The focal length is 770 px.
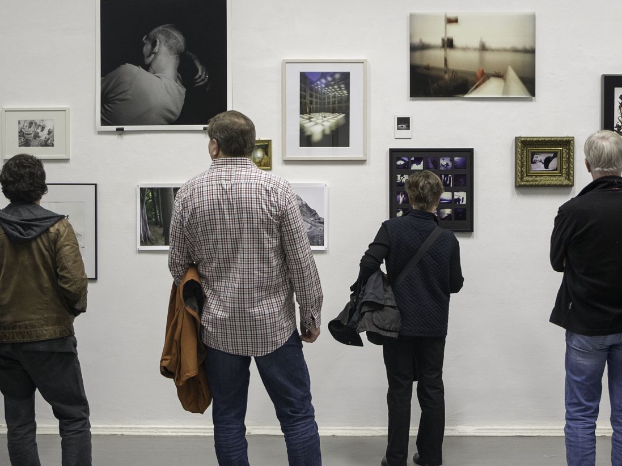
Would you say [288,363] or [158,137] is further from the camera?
[158,137]

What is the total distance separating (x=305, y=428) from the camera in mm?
3341

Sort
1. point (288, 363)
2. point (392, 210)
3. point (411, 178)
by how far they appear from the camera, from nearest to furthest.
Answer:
point (288, 363) < point (411, 178) < point (392, 210)

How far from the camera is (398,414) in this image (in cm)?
426

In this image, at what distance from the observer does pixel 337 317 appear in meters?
4.69

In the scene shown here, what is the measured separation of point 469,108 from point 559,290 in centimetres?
181

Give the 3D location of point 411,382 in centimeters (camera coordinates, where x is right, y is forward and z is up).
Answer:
(57, 430, -85)

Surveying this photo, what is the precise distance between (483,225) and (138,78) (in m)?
2.45

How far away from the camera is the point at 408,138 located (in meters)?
4.98

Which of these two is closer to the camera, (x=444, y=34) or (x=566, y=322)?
(x=566, y=322)

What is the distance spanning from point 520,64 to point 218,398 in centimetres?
297

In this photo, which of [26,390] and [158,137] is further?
[158,137]

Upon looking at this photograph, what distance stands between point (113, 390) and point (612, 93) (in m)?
3.79

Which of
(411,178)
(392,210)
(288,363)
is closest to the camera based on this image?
(288,363)

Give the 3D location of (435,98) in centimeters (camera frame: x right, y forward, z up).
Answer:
(81, 496, 87)

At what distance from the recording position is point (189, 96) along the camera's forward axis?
5058 mm

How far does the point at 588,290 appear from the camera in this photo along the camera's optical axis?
3344 mm

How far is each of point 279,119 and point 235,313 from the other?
2.11 m

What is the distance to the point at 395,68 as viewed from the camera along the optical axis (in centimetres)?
498

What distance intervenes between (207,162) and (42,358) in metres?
1.91

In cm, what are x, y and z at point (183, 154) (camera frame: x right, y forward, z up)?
(-83, 508, 52)

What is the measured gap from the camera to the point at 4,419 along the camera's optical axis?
204 inches

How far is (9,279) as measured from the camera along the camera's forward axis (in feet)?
11.6
